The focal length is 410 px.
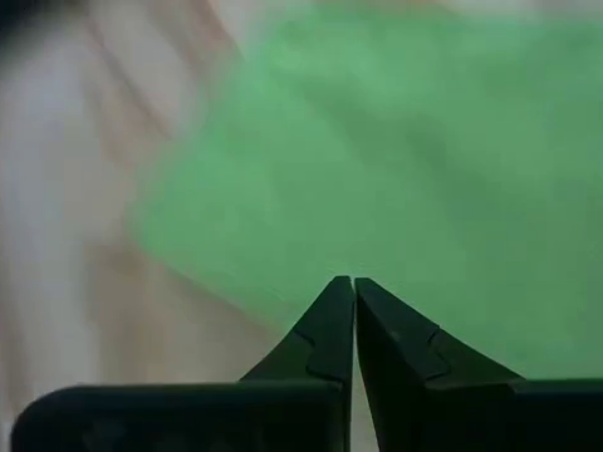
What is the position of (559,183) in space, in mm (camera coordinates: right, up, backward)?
(88, 14, -134)

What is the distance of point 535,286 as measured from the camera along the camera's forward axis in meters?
0.13

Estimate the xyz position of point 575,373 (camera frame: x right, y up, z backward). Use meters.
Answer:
(0.081, -0.044, -0.115)

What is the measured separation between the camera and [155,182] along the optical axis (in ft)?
0.68

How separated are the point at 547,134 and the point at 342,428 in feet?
0.47

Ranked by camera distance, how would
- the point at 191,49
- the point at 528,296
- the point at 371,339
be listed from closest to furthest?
1. the point at 371,339
2. the point at 528,296
3. the point at 191,49

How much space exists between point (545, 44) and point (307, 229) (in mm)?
118

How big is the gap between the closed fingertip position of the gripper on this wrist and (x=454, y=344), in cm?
4.1

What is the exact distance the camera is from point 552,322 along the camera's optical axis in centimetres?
12.2

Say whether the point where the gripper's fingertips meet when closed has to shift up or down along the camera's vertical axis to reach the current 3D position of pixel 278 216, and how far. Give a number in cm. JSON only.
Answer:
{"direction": "up", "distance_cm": 2.3}

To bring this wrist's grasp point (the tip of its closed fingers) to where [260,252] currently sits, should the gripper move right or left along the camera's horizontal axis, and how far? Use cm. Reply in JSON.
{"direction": "left", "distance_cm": 3.3}

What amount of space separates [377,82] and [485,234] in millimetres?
81

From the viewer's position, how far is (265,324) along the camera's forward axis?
15.8 centimetres

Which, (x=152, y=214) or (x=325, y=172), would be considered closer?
(x=325, y=172)

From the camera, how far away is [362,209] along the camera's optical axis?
15.9 centimetres

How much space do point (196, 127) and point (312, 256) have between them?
9.6cm

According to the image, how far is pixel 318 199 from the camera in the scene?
0.17 m

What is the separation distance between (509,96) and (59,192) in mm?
228

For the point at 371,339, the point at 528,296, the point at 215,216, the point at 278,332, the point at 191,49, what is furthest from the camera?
the point at 191,49

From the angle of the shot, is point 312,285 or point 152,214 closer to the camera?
point 312,285

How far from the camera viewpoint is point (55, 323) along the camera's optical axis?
0.20m

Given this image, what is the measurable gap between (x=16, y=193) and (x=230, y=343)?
17.3 centimetres

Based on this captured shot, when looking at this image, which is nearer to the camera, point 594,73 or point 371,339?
point 371,339

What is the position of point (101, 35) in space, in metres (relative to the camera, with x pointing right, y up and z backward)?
(-0.128, 0.122, -0.267)

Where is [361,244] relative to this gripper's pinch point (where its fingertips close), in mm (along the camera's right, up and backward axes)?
(6, 12, -46)

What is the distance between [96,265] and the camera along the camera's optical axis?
0.20 meters

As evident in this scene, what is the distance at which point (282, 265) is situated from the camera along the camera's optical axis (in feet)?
0.54
